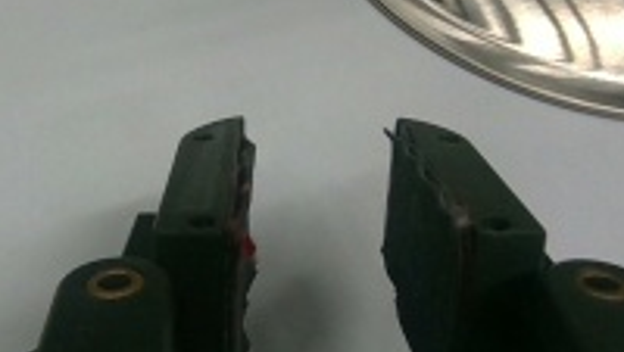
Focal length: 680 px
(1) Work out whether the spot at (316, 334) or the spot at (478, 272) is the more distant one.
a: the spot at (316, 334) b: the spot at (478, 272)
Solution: a
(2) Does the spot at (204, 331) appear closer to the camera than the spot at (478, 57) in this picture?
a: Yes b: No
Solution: a
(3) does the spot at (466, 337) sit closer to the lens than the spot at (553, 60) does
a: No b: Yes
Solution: b
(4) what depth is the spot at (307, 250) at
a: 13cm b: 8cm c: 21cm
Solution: a
